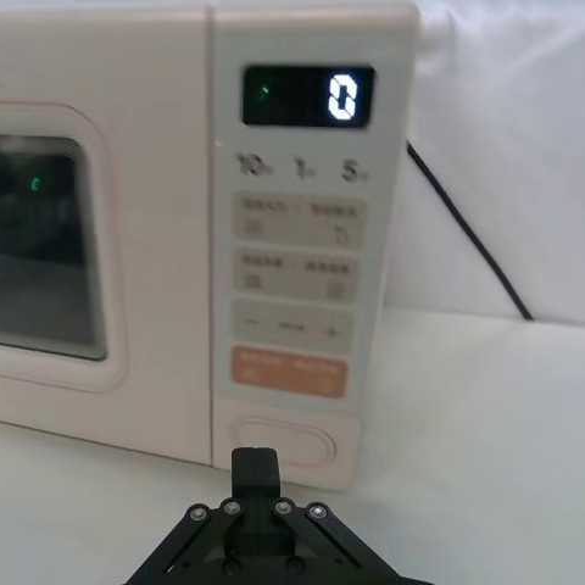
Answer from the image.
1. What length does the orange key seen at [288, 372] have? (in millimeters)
Best guess, 58 mm.
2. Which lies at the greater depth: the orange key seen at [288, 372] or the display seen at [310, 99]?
My answer is the orange key.
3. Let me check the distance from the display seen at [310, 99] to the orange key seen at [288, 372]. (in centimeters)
They're about 12.8 cm apart.
